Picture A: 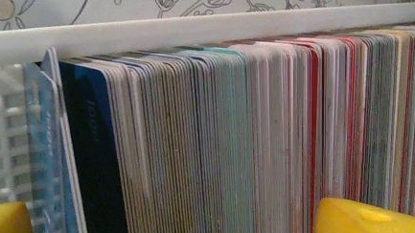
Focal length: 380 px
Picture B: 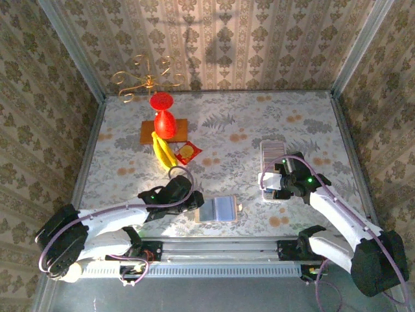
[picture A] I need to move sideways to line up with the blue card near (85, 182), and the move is 2.3 centimetres to the left.
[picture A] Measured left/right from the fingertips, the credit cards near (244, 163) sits 2.1 centimetres to the right.
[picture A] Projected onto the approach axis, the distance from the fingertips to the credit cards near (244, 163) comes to 2.1 centimetres.
